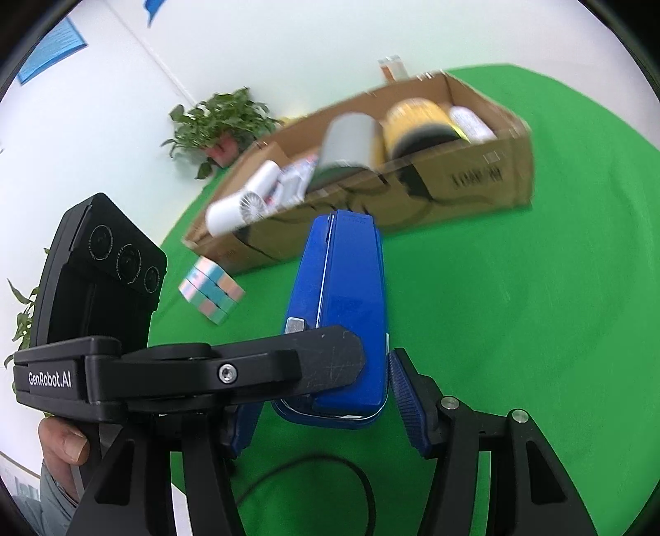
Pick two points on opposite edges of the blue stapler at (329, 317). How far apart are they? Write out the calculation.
Real size ≈ 5.1 cm
Endpoints: (287, 312), (386, 326)
Size in pixels = √((386 − 287)² + (326 − 312)²) = 100 px
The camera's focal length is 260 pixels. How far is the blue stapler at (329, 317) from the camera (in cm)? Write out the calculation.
Depth = focal length × real size ÷ size in pixels = 260 × 5.1 ÷ 100 = 13.3 cm
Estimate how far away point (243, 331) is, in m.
0.275
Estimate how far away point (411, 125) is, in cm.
18.7
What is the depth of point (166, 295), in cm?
45.9
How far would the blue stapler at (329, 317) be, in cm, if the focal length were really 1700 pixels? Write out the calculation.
Depth = focal length × real size ÷ size in pixels = 1700 × 5.1 ÷ 100 = 86.7 cm
